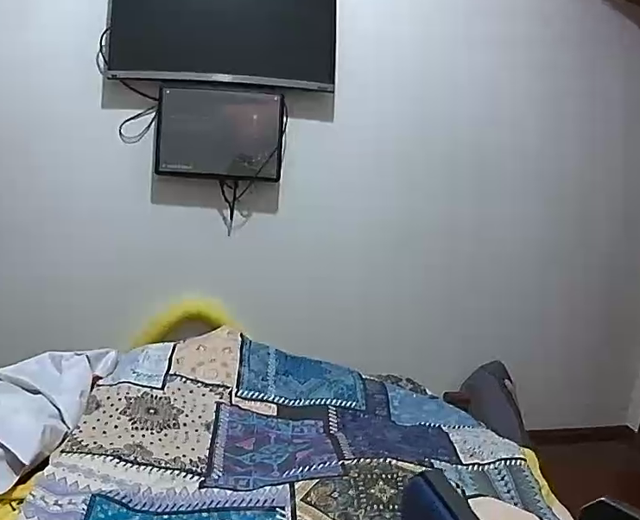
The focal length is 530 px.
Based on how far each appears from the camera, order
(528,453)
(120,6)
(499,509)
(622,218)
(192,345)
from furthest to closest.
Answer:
(622,218)
(120,6)
(192,345)
(528,453)
(499,509)

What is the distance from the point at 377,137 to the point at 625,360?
161.4cm

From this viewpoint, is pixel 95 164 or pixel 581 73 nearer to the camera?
pixel 95 164

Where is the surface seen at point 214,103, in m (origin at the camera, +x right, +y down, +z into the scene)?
(-0.322, -0.515, 1.659)

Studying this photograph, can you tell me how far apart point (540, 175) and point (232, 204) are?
123.3 cm

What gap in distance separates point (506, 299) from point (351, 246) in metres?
0.70

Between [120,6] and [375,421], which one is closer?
[375,421]

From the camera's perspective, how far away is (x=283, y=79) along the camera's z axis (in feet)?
5.59

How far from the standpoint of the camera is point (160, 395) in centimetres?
90.4

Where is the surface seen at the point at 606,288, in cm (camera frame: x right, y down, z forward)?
(132.4, 8.2, 216.7)

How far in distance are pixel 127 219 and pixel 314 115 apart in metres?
0.74

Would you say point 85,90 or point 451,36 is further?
point 451,36

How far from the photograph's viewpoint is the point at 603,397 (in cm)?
226.0

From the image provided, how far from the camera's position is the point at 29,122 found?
1.60 metres

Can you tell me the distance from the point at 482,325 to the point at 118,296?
1391mm

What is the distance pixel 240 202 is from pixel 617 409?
205.9 cm

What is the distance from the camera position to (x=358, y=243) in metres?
1.90

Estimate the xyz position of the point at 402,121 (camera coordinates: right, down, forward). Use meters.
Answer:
(0.312, -0.498, 1.873)

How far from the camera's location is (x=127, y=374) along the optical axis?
944mm

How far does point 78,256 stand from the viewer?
5.563ft

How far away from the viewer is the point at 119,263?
1732mm

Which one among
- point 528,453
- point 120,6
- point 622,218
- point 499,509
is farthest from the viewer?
point 622,218

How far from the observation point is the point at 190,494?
660mm
